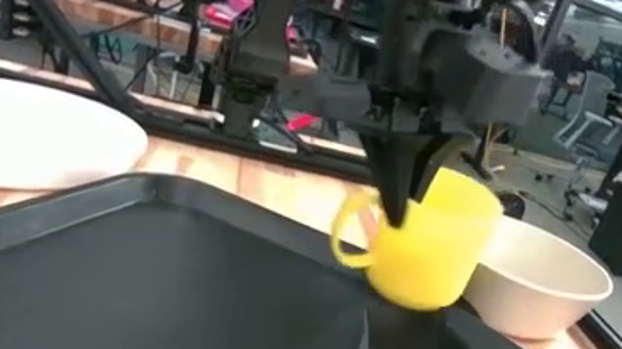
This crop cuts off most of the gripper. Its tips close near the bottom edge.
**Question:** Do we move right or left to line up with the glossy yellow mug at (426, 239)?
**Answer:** right

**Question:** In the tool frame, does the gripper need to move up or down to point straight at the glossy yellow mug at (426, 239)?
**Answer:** down

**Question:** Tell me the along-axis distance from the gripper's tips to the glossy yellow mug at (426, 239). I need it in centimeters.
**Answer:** 27.9

